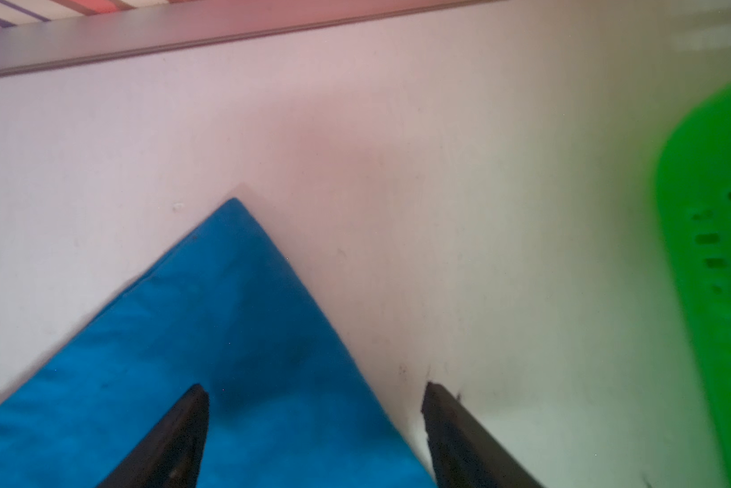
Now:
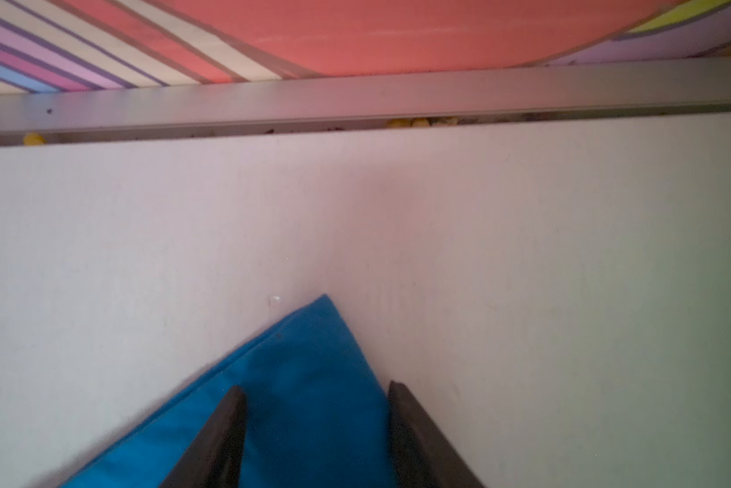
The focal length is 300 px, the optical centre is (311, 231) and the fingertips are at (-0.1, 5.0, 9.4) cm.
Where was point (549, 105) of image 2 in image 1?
[417, 5]
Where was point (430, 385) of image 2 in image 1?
[322, 253]
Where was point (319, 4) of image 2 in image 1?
out of view
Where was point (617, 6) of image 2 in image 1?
out of view
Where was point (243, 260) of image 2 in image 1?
[146, 176]
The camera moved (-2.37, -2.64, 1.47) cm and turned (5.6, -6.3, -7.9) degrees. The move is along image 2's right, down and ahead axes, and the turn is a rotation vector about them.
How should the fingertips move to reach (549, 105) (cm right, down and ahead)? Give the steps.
In image 1: (417, 5)
Lens distortion: small
Without the rotation = (417, 5) rotated by (-5.6, 6.3, 7.9) degrees = (476, 56)
Shift in x = 476 - 549 = -73 px
Pixels from centre = 476 - 311 = 165 px
Depth = (focal length * move right - pixels from centre * move ahead) / shift = (300 * (-2.37) - 165 * 1.47) / (-73) = (-711 - 242.55) / (-73) = -953.55 / (-73) = 13.1 cm
Right of the camera: about 10.4 cm
Down from the camera: about -5.2 cm
From the fingertips = (right, down, depth) - fingertips = (10.4, -5.2, 13.1) - (-0.1, 5.0, 9.4) = (10.5, -10.2, 3.7) cm
Would the fingertips close on that exact spot? no
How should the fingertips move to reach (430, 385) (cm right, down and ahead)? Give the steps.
In image 1: (322, 253)
Lens distortion: small
Without the rotation = (322, 253) rotated by (-5.6, 6.3, 7.9) degrees = (350, 287)
Shift in y = 287 - 385 = -98 px
Pixels from centre = 287 - 231 = 56 px
Depth = (focal length * move down - pixels from centre * move ahead) / shift = (300 * (-2.64) - 56 * 1.47) / (-98) = (-792 - 82.32) / (-98) = -874.32 / (-98) = 8.9 cm
Right of the camera: about 3.6 cm
Down from the camera: about 4.3 cm
From the fingertips = (right, down, depth) - fingertips = (3.6, 4.3, 8.9) - (-0.1, 5.0, 9.4) = (3.7, -0.7, -0.5) cm
Would the fingertips close on that exact spot? maybe
